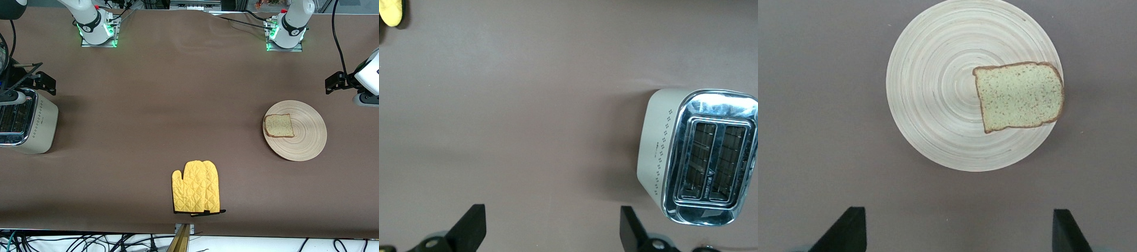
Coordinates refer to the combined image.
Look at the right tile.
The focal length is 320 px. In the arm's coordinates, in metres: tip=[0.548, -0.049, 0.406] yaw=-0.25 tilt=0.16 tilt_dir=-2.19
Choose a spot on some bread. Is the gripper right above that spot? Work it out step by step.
Bread: pixel (1019, 96)
Where the gripper would land: (987, 78)
Gap right in the image ≈ 0.052 m
Gap up in the image ≈ -0.027 m
Image right, in the arm's axes = (cos(yaw), sin(yaw)) = (cos(-0.25), sin(-0.25)) = (0.969, -0.247)
Image up, in the arm's axes = (-sin(yaw), cos(yaw)) = (0.247, 0.969)
Move = gap right · image right + gap up · image up = 0.052 · (0.969, -0.247) + (-0.027) · (0.247, 0.969) = (0.044, -0.039) m
Goal = tip + move = (0.548, -0.049) + (0.044, -0.039) = (0.592, -0.088) m
Length of the move = √(0.044² + (-0.039)²) = 0.059 m
Lined up (within 0.02 m)? 0.059 ≥ 0.02, so no
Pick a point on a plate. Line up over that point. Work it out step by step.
Plate: pixel (933, 83)
Where the gripper would land: (987, 78)
Gap right in the image ≈ -0.095 m
Gap up in the image ≈ -0.011 m
Image right, in the arm's axes = (cos(yaw), sin(yaw)) = (cos(-0.25), sin(-0.25)) = (0.969, -0.247)
Image up, in the arm's axes = (-sin(yaw), cos(yaw)) = (0.247, 0.969)
Move = gap right · image right + gap up · image up = -0.095 · (0.969, -0.247) + (-0.011) · (0.247, 0.969) = (-0.095, 0.013) m
Goal = tip + move = (0.548, -0.049) + (-0.095, 0.013) = (0.453, -0.036) m
Length of the move = √((-0.095)² + 0.013²) = 0.096 m
Lined up before the move (within 0.02 m)? 0.096 ≥ 0.02, so no
